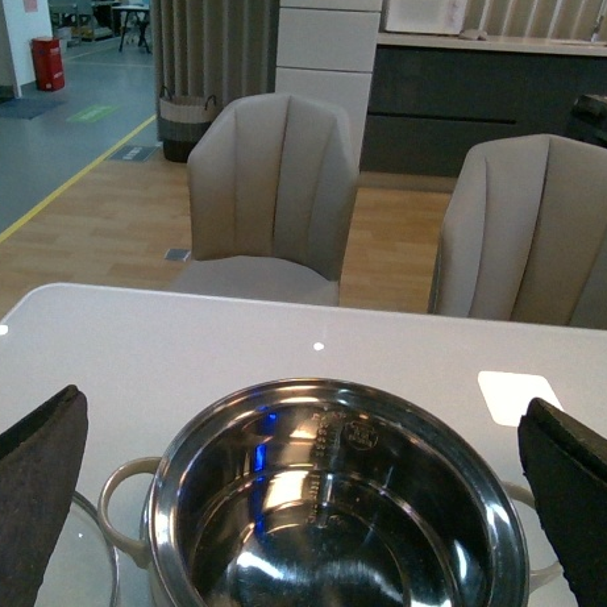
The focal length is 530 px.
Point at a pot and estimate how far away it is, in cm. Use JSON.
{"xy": [333, 390], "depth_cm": 42.8}
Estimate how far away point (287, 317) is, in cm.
79.1
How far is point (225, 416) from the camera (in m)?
0.405
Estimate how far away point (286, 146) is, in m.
1.454
